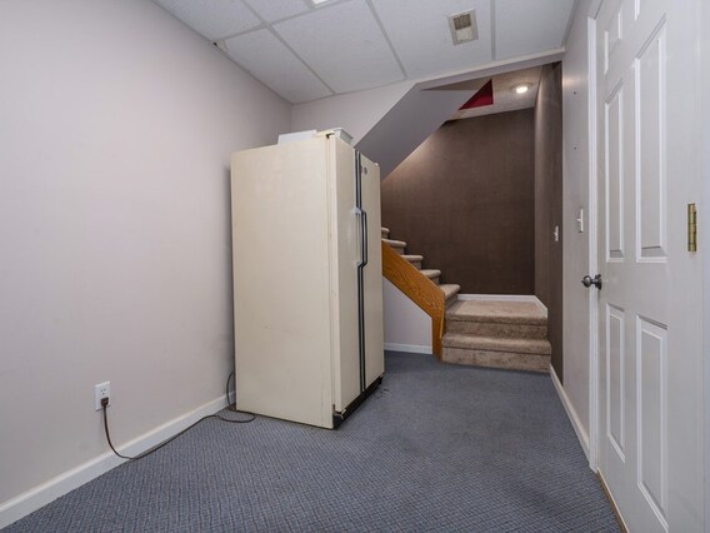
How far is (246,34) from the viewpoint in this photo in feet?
6.98

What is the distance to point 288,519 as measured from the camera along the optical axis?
1.31m

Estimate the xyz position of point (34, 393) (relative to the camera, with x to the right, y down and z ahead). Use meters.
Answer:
(-1.27, 0.50, 1.34)

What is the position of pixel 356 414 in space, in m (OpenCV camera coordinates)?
(0.01, 0.93, 2.21)

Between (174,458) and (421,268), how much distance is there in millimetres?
3500

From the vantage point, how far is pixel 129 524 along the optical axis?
1.27 meters

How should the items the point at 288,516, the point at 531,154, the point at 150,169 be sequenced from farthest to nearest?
the point at 531,154
the point at 150,169
the point at 288,516

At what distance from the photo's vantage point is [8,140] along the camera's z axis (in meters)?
1.28

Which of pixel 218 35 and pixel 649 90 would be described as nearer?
pixel 649 90

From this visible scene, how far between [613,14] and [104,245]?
232cm

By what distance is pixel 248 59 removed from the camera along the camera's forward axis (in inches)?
94.2

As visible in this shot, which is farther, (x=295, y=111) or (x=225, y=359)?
(x=295, y=111)

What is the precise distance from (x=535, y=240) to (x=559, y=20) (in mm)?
2303

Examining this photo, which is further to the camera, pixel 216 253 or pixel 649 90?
pixel 216 253

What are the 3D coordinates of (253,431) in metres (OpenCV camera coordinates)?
(-0.59, 0.94, 1.99)

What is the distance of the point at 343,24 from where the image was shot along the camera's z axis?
6.82ft

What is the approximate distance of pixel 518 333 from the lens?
10.3ft

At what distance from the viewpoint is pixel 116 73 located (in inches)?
65.1

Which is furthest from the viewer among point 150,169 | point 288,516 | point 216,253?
point 216,253

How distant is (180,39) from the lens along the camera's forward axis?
2005mm

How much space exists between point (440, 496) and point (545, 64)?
9.66 feet

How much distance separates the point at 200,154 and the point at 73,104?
2.33 ft

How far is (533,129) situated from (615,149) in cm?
319
